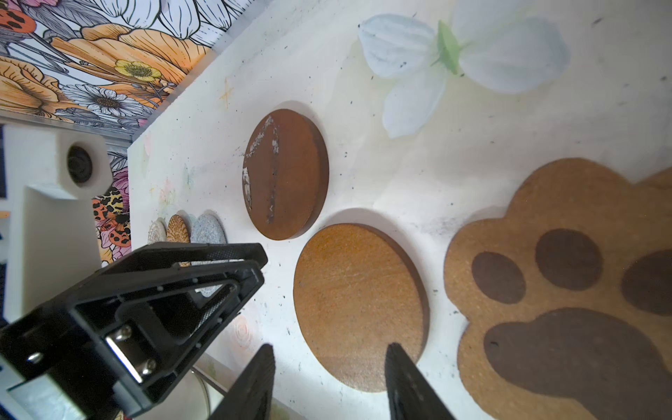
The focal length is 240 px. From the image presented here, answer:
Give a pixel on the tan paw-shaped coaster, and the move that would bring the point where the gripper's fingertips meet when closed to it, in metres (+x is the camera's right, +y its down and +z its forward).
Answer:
[564,291], offset (0.101, -0.023, 0.005)

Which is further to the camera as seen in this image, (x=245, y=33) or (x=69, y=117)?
(x=69, y=117)

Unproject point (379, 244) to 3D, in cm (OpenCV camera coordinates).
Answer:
(3.2, 1.3, 14.9)

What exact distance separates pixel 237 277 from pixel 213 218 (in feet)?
0.67

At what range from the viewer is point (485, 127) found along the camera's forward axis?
0.400 feet

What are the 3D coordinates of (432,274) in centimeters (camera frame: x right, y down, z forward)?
(6.1, 2.9, 14.0)

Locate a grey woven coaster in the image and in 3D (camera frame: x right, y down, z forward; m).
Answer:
(207,233), at (-0.163, 0.014, 0.316)

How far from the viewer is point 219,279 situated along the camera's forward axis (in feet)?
0.42

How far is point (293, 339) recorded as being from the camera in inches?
8.72

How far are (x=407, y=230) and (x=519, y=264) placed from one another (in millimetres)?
57

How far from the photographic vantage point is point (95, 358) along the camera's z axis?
0.11 m

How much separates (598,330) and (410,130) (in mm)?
122

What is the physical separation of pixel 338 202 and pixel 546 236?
0.12 meters

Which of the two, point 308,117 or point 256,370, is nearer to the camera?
point 256,370

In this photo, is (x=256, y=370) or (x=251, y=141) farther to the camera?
(x=251, y=141)

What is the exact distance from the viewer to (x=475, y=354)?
0.397 ft

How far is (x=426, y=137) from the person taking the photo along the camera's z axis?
0.14m

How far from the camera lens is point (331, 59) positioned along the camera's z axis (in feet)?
0.61

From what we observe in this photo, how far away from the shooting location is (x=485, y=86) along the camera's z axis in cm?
12.1
